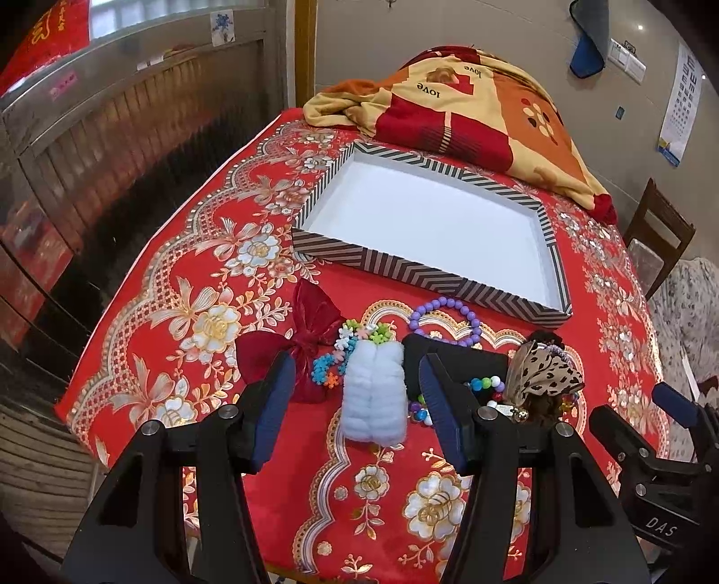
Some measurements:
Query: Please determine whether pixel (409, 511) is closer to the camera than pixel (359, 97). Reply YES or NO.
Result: YES
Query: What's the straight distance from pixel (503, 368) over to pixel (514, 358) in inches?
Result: 0.6
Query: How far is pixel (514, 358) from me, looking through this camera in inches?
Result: 8.6
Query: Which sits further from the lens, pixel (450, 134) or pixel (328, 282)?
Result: pixel (450, 134)
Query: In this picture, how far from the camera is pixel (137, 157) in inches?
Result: 12.1
